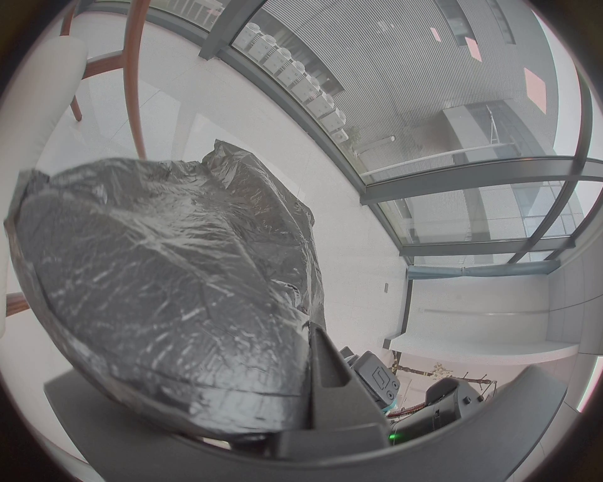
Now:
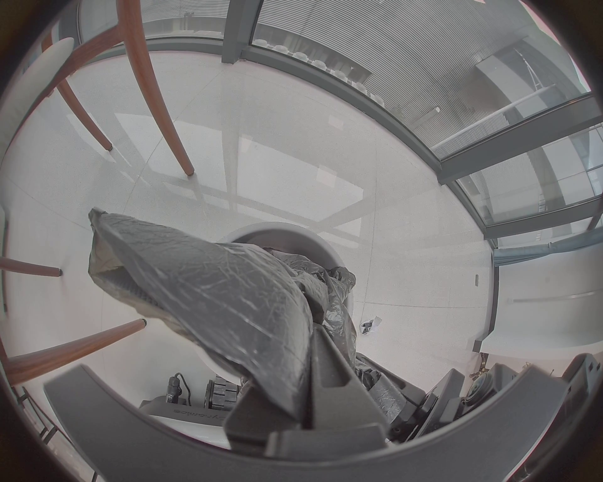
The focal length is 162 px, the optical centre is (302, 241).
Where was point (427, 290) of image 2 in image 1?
[330, 286]
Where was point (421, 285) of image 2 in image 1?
[324, 281]
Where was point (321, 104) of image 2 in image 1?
[269, 118]
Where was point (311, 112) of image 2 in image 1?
[257, 124]
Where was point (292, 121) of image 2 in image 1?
[238, 130]
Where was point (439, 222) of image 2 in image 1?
[351, 233]
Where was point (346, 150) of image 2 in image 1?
[277, 163]
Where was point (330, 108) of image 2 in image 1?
[276, 123]
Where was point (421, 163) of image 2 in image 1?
[346, 183]
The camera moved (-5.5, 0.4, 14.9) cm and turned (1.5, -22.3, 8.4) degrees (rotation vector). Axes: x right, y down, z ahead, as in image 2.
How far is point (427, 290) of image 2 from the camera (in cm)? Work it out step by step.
Match in image 1: (330, 286)
Lens distortion: too large to triangulate
Estimated depth ≈ 64.2 cm
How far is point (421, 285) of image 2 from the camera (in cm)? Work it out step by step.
Match in image 1: (324, 281)
Lens distortion: too large to triangulate
Estimated depth ≈ 62.3 cm
